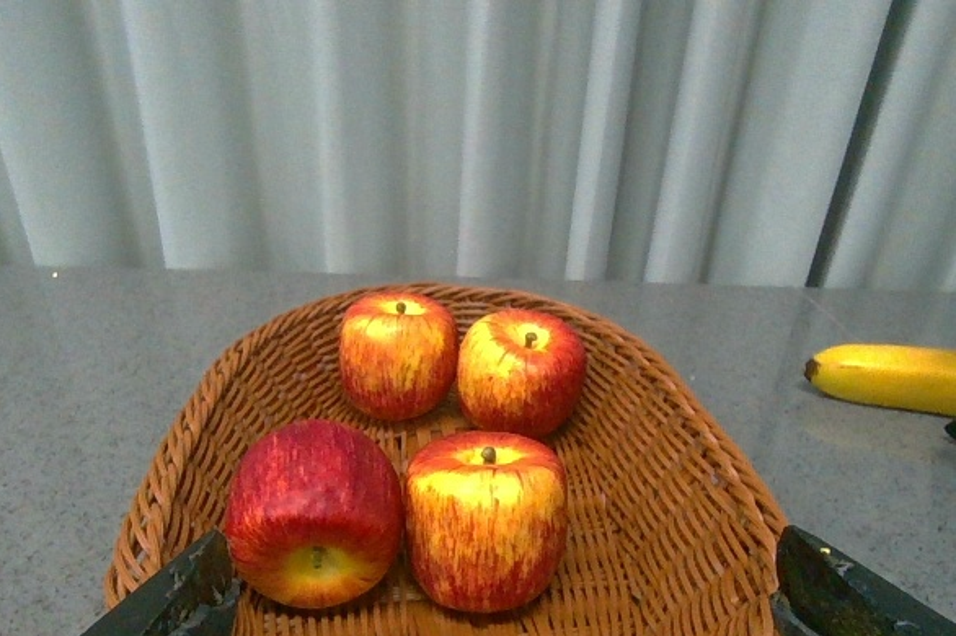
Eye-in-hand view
What about the banana @ (893, 375), within 66 cm of the jaw tips?
Answer:
yes
Determine if the end effector, advanced 40 cm along its pointing direction, would still be short of the red apple @ (398, 338).
Answer:
no
Sideways move to line up with the red apple @ (398, 338), please. I need it in cm. Leave out the unit. Count right as positive.
Answer:
-2.7
